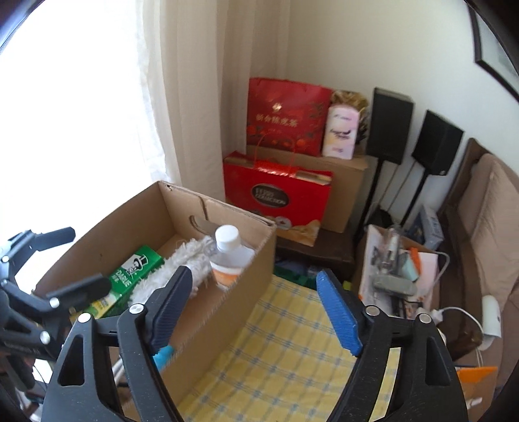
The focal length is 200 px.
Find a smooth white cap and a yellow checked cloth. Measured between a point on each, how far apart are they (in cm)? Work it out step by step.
Smooth white cap: at (227, 235), depth ≈ 23.9 cm
Yellow checked cloth: at (285, 368), depth ≈ 22.8 cm
Difference across the image ≈ 21.5 cm
Depth difference = 23.9 - 22.8 = 1.1 cm
Straight-line distance = √(difference across the image² + depth difference²) = √(21.5² + 1.1²) = 21.5 cm
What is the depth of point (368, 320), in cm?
6.3
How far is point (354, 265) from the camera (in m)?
0.586
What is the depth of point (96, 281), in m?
0.098
